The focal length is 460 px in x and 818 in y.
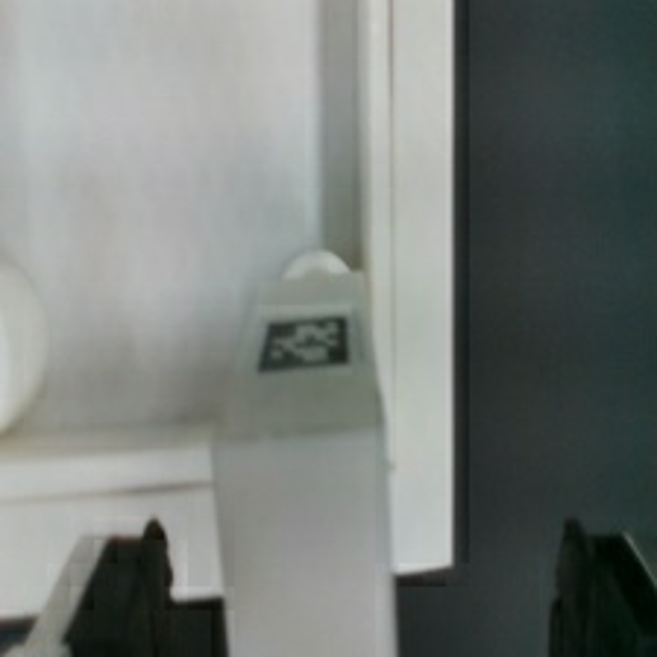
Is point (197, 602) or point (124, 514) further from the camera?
point (197, 602)

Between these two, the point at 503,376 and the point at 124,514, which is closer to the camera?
the point at 124,514

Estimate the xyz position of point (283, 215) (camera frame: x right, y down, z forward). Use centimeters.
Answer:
(-1.9, -2.3, 17.8)

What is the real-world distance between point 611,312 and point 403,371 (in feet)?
0.335

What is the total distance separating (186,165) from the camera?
17.3cm

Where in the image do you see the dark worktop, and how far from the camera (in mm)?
(558,236), 193 mm

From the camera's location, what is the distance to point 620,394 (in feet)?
0.656

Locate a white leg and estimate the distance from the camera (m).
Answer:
(306, 441), 0.082 m

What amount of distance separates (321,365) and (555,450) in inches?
5.50

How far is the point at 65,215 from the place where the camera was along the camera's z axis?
0.169 meters

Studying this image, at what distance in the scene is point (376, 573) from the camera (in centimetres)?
8.5

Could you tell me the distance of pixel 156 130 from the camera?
0.171 m

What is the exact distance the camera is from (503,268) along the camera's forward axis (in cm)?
19.1

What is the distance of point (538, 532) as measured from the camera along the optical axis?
0.650 ft

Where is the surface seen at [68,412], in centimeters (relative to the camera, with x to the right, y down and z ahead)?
(-9.7, 1.8, 17.1)

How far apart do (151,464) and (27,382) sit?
4.8cm

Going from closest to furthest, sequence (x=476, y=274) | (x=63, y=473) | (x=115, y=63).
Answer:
(x=63, y=473), (x=115, y=63), (x=476, y=274)

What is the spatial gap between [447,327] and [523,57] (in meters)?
0.077

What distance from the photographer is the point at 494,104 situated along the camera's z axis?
0.616 ft
